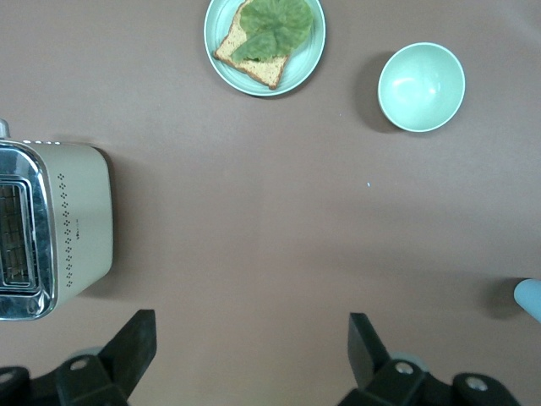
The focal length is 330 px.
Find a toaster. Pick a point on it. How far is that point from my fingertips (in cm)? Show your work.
Where the fingertips would meet: pixel (252, 330), depth ≈ 16.4 cm
Toaster: pixel (55, 186), depth ≈ 44.8 cm
Forward = object depth - fingertip depth = 44.8 - 16.4 = 28.4 cm
Right of the fingertips ≈ -29.0 cm
Down from the fingertips ≈ -9.0 cm
Straight-line distance = √(forward² + right² + down²) = √(28.4² + (-29.0)² + (-9.0)²) = 41.6 cm
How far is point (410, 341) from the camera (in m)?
0.636
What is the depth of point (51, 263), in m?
0.451
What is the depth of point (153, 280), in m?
0.631
